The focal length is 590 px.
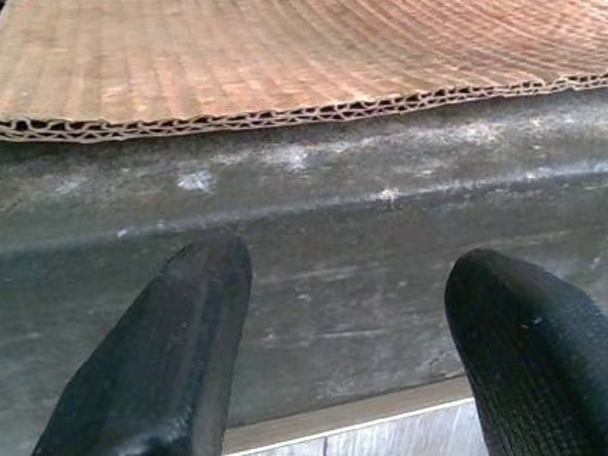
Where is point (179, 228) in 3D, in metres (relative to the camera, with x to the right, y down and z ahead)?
(-0.029, 0.000, 0.136)

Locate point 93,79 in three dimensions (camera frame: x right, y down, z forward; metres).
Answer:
(-0.063, -0.044, 0.175)

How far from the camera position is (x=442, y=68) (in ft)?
0.630

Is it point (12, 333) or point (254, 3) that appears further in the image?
point (254, 3)

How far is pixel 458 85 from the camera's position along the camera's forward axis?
6.60 inches

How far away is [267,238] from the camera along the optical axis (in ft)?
0.469

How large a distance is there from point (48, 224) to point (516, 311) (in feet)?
0.338

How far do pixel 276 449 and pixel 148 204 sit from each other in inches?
4.03

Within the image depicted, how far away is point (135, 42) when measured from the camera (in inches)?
8.33

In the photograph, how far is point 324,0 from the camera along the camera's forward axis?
0.273 meters

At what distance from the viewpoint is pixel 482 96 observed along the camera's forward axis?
17.0 cm

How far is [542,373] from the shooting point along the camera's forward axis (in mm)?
67

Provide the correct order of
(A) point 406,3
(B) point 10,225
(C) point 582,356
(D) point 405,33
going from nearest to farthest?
(C) point 582,356
(B) point 10,225
(D) point 405,33
(A) point 406,3

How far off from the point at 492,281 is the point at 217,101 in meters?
0.098

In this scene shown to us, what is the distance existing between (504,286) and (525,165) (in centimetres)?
8.4

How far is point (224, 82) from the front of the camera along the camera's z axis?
0.176 meters

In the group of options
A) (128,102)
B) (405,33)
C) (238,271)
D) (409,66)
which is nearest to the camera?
(238,271)

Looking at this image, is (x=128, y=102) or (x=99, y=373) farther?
(x=128, y=102)

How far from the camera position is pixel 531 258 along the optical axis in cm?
17.2

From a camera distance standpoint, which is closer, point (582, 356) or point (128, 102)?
point (582, 356)

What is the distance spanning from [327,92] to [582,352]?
0.386ft

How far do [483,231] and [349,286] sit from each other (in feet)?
0.130

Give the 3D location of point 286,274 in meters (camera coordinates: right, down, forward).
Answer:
(-0.005, 0.012, 0.151)
